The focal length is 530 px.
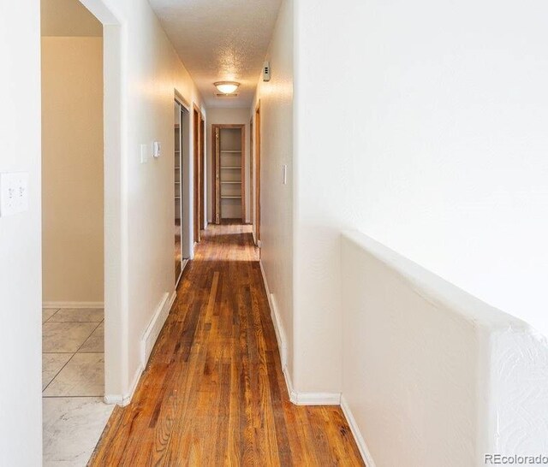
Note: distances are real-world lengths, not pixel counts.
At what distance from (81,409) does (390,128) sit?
6.56ft

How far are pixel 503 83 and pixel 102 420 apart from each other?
8.09ft

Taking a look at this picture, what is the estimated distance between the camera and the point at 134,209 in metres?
2.86

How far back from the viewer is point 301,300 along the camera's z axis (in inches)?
101

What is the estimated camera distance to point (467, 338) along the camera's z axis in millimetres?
1115

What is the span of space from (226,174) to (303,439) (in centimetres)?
905

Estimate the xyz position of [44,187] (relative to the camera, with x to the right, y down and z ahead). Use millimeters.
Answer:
(-1830, -366, 4211)

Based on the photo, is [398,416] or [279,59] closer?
[398,416]

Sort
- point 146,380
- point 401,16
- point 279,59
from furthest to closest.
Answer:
point 279,59 > point 146,380 > point 401,16

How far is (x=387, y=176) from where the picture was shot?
8.21ft

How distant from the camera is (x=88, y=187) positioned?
13.8ft

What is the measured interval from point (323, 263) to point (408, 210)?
483 millimetres

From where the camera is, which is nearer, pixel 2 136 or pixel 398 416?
pixel 2 136

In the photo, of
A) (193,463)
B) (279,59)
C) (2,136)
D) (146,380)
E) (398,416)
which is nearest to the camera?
(2,136)

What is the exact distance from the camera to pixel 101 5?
7.23ft

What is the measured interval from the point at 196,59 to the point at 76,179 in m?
1.68

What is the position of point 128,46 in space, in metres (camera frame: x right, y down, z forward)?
(-0.72, -0.93, 2.62)

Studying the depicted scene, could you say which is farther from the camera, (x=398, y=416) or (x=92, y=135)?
(x=92, y=135)

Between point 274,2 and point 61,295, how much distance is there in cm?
282

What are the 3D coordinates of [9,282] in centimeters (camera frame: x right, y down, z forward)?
(-67, 12, 134)

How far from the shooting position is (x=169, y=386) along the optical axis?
2816 mm

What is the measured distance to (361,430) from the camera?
2.17 meters

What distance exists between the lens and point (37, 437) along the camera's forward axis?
1527 mm
